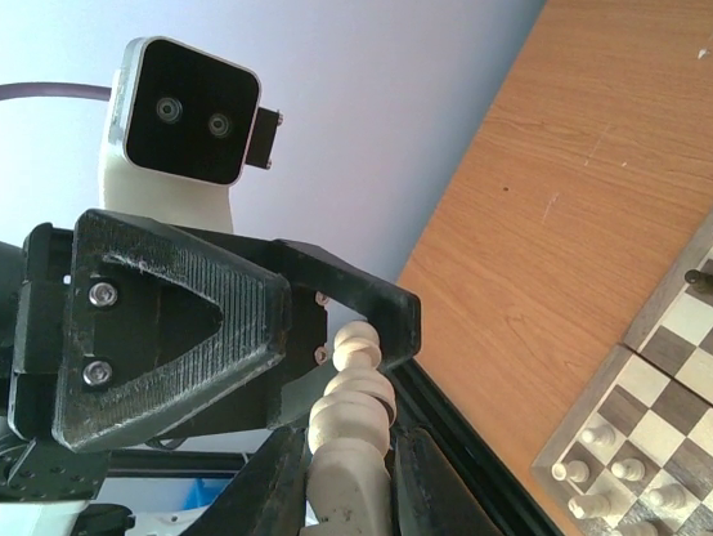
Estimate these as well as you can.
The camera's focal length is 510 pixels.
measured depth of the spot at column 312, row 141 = 62.1 centimetres
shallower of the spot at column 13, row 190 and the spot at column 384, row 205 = the spot at column 13, row 190
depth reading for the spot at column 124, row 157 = 16.1 centimetres
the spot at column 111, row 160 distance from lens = 16.3 centimetres
